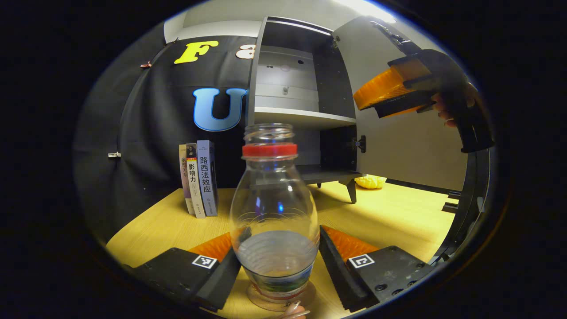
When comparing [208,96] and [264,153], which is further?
[208,96]

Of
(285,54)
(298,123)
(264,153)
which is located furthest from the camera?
(285,54)

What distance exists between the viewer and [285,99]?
0.604 m

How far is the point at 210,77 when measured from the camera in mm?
621

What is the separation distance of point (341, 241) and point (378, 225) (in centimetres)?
31.8

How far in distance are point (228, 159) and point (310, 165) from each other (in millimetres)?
416

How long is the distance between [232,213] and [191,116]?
0.760 metres

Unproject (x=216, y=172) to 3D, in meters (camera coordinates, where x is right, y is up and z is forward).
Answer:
(-0.349, -0.063, 0.686)

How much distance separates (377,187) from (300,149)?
1.467ft

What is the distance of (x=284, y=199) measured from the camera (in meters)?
0.076

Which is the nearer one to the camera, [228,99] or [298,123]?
[298,123]

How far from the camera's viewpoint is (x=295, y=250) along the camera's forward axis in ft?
0.245

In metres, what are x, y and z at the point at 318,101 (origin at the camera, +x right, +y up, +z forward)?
(0.183, 0.347, 0.648)

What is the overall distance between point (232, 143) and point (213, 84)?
0.430 m

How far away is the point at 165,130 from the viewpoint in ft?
1.840

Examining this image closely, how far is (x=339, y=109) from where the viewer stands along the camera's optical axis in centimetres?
50.6

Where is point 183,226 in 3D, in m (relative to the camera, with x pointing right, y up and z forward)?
(-0.276, -0.206, 0.283)

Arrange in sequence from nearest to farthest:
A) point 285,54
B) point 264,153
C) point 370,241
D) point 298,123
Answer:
point 264,153
point 370,241
point 298,123
point 285,54

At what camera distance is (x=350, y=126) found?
1.468ft

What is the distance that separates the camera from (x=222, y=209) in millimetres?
430

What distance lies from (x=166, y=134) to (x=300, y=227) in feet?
2.737

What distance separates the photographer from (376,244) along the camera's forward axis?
0.213m

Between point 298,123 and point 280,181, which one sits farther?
point 298,123
